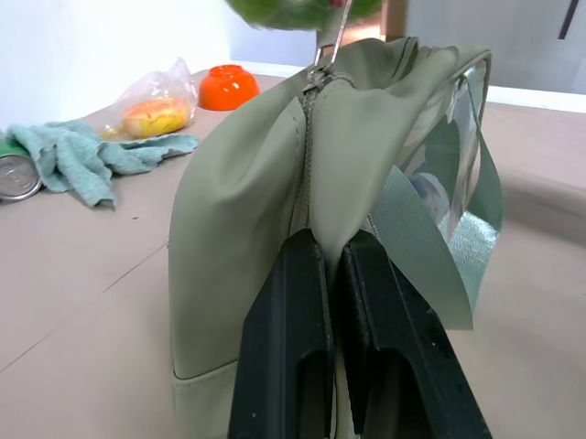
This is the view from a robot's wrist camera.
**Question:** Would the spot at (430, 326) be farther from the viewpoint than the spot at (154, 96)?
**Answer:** No

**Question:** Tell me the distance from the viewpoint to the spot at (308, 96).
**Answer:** Approximately 10.6 cm

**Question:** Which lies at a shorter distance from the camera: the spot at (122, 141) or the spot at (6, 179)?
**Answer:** The spot at (6, 179)

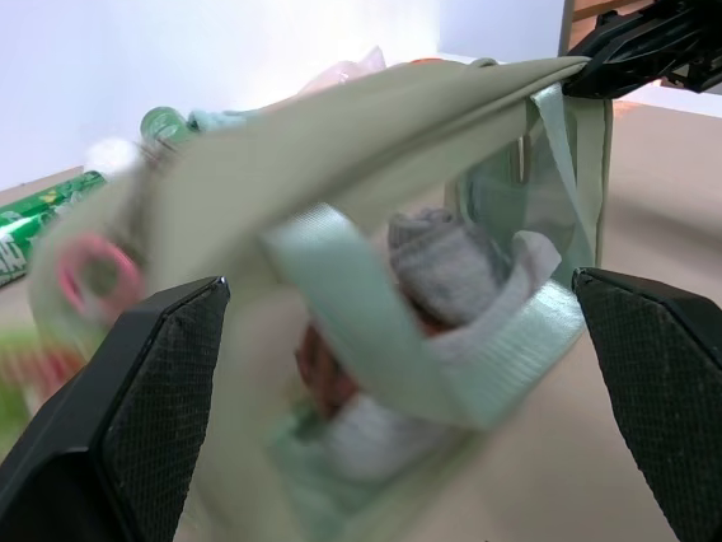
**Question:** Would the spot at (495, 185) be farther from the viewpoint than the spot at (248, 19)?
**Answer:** No

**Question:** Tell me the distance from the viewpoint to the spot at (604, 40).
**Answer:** Approximately 23.9 cm

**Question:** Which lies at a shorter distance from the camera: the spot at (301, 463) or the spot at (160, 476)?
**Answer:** The spot at (160, 476)

